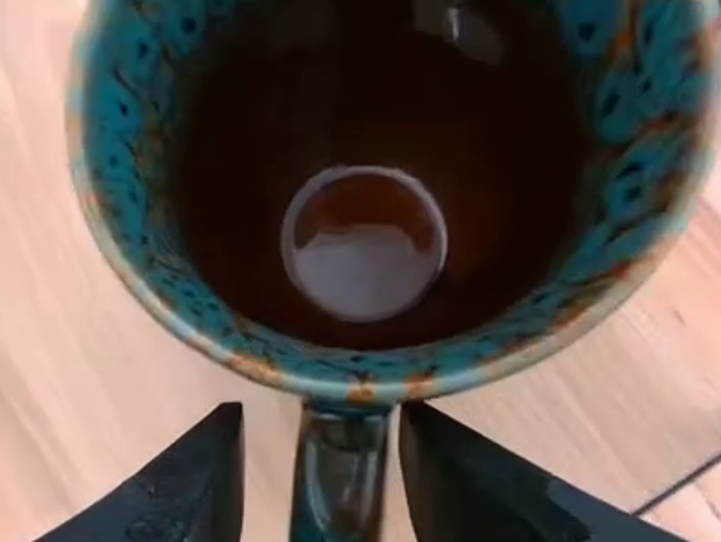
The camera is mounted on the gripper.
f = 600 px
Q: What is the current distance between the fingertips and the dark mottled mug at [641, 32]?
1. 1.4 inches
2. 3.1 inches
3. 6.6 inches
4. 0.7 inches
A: 2.
